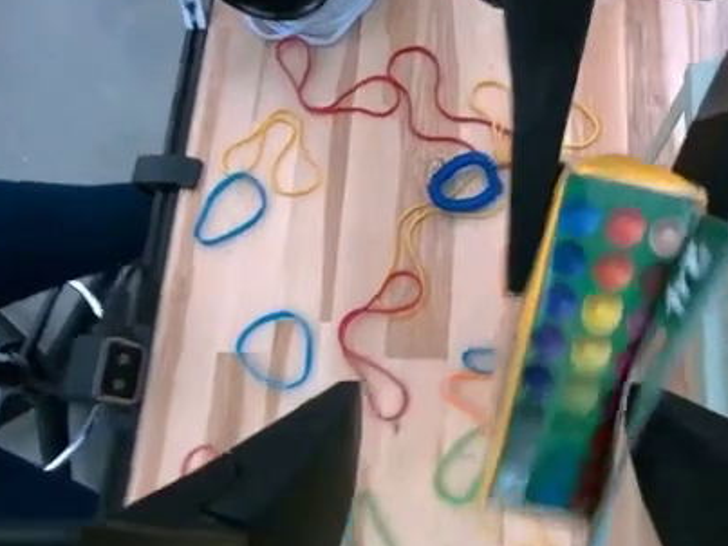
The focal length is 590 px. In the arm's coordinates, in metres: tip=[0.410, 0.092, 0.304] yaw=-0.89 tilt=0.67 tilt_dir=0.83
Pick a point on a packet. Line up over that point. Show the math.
Packet: at (593, 320)
Where the gripper would land: (499, 410)
Offset right in the picture ≈ 0.019 m
Offset up in the picture ≈ 0.016 m
Picture right, in the arm's axes = (cos(yaw), sin(yaw)) = (cos(-0.89), sin(-0.89)) = (0.629, -0.777)
Picture up, in the arm's axes = (-sin(yaw), cos(yaw)) = (0.777, 0.629)
Move = offset right × picture right + offset up × picture up = 0.019 × (0.629, -0.777) + 0.016 × (0.777, 0.629) = (0.024, -0.005) m
Target = tip + move = (0.410, 0.092) + (0.024, -0.005) = (0.434, 0.087) m
Length of the move = √(0.024² + (-0.005)²) = 0.025 m
Lined up before moving (within 0.02 m)? 0.025 ≥ 0.02, so no
